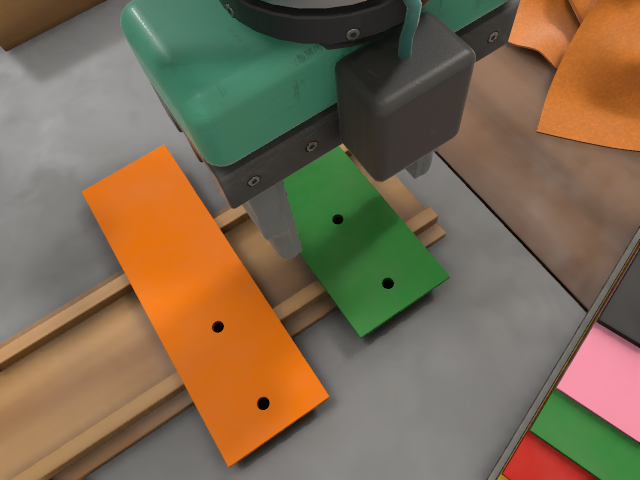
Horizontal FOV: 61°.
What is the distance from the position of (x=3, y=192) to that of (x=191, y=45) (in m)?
0.263

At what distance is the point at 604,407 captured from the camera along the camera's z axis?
0.234 m

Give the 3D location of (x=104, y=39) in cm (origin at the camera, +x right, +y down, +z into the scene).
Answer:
(-15.4, -14.4, 38.8)

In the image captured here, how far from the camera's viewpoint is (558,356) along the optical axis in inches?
10.43

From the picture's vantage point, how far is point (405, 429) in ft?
0.844

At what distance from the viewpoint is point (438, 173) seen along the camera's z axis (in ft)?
1.033

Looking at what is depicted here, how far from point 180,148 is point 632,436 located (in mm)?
283

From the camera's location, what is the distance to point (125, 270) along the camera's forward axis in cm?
29.0

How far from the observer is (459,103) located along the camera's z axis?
0.494 ft

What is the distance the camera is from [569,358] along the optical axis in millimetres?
254

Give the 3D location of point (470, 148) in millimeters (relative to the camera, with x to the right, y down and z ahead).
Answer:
(89, -54, 320)

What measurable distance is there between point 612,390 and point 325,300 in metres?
0.138

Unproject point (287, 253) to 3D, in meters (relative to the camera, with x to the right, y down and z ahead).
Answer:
(-0.015, 0.006, 0.245)

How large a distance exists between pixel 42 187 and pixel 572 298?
1.031 feet

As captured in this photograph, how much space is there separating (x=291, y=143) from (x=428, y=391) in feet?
0.521

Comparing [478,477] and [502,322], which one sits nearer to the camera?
[478,477]

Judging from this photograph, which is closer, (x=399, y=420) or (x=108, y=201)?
(x=399, y=420)

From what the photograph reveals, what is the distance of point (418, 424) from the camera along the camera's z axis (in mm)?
258

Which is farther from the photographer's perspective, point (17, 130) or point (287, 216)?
point (17, 130)

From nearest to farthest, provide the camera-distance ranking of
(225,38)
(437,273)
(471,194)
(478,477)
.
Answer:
(225,38), (478,477), (437,273), (471,194)

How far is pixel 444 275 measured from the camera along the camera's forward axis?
0.272 meters

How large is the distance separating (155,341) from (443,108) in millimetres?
202

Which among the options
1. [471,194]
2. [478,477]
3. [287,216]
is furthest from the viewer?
[471,194]
